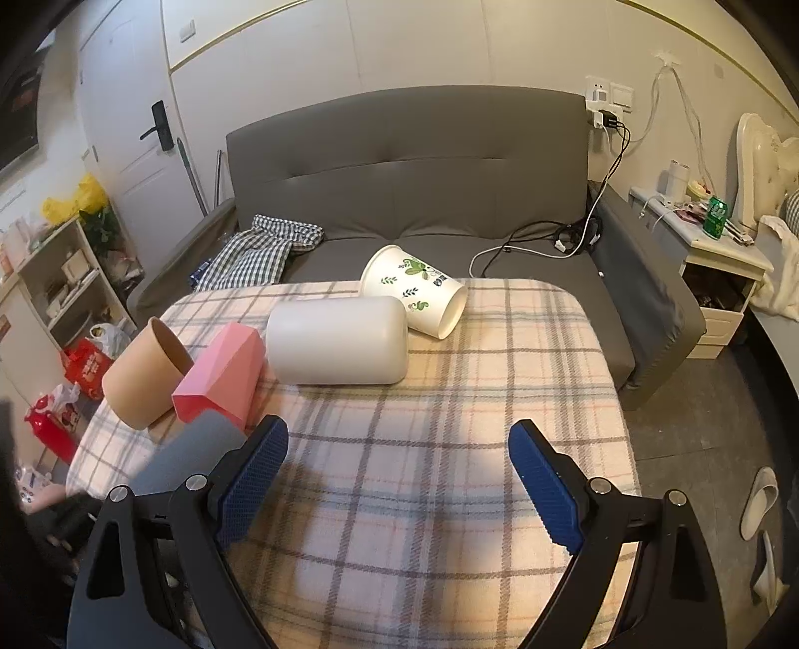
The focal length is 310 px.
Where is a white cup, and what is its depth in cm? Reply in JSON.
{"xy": [434, 300], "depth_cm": 25.0}
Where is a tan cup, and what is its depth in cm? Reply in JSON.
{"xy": [140, 384], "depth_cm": 20.4}
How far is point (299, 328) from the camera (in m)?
0.218
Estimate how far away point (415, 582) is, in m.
0.139
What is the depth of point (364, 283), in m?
0.272
